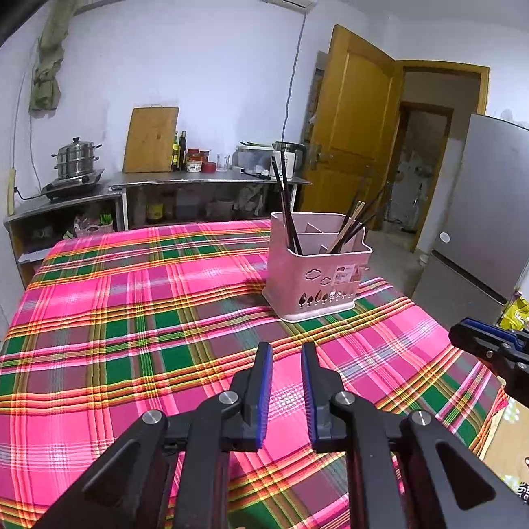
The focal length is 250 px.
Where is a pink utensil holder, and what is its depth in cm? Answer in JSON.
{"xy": [311, 285], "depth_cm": 35.9}
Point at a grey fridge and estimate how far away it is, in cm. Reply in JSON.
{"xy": [487, 241], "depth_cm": 85.6}
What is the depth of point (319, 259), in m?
0.34
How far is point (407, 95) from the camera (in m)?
2.43
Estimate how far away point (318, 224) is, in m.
0.42
